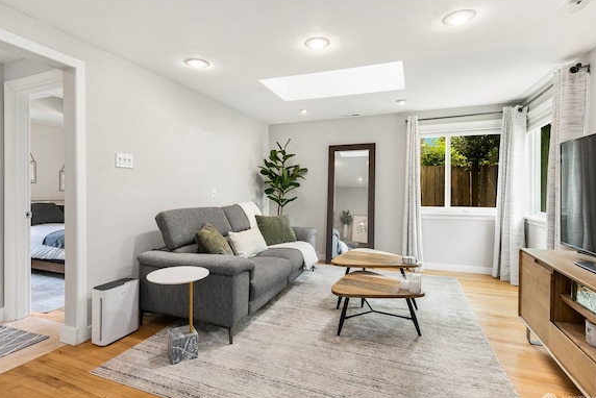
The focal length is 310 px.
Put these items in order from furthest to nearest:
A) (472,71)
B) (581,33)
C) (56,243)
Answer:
(56,243), (472,71), (581,33)

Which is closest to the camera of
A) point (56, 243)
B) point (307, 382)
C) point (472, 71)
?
point (307, 382)

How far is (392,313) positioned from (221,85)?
293 centimetres

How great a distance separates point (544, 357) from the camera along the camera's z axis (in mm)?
2198

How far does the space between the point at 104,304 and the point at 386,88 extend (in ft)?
11.5

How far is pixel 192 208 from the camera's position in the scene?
312cm

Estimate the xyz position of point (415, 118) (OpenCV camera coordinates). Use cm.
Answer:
(167, -115, 448)

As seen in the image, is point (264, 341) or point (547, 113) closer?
point (264, 341)

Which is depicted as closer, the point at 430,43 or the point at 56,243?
the point at 430,43

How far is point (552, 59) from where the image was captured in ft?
9.15

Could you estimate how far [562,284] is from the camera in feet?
6.48

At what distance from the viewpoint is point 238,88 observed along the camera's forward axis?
137 inches

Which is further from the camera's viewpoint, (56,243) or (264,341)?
(56,243)

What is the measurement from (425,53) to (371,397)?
2578 millimetres

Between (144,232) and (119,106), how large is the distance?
115cm

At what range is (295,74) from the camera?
3.09m

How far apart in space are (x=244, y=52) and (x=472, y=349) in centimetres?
290

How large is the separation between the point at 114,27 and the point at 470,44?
266 cm

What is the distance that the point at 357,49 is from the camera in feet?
8.37

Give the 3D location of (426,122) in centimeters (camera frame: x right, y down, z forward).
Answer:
(185, -111, 452)

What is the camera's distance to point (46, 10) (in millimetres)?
1946

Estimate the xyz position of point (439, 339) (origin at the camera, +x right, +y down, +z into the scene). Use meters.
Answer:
(1.10, 1.09, 2.44)

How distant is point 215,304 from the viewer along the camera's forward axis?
2308 mm
